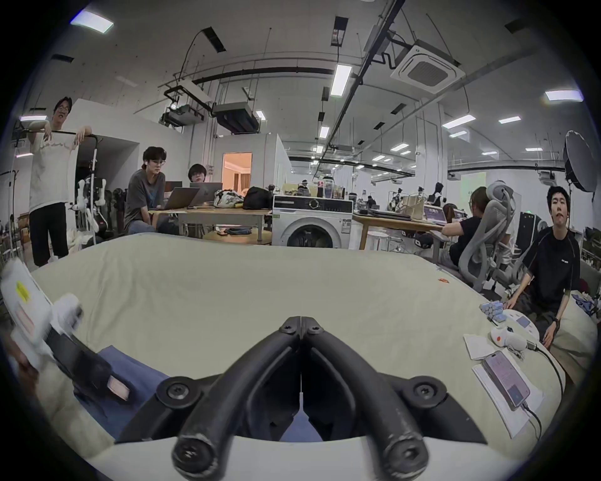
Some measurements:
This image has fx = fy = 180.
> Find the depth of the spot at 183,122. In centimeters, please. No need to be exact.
Roughly 411 centimeters from the viewpoint.
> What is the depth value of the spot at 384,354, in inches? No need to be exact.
That's 10 inches.
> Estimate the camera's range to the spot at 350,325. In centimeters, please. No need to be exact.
It's 36 centimeters away.
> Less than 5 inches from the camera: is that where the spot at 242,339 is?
No.
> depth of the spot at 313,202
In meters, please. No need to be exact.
I'd say 1.23 meters.
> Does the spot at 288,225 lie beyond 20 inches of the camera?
Yes.
